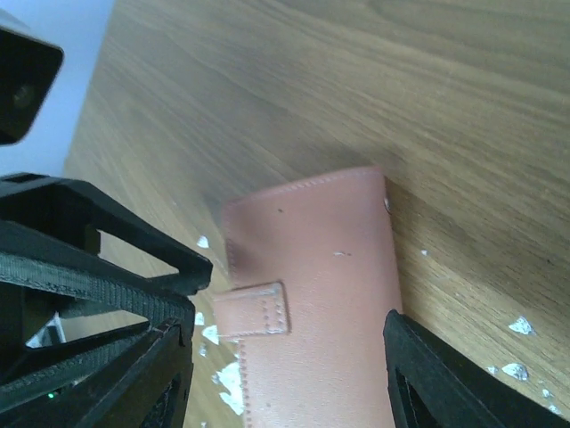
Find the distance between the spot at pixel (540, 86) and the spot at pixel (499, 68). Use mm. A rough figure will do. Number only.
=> 16
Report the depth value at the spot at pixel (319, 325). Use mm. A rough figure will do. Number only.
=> 138
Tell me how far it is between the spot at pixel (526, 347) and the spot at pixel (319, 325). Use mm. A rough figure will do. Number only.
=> 71
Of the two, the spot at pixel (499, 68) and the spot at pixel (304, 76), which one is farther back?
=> spot at pixel (304, 76)
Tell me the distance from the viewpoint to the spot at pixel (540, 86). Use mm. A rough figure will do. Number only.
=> 121
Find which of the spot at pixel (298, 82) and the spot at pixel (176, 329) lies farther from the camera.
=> spot at pixel (298, 82)
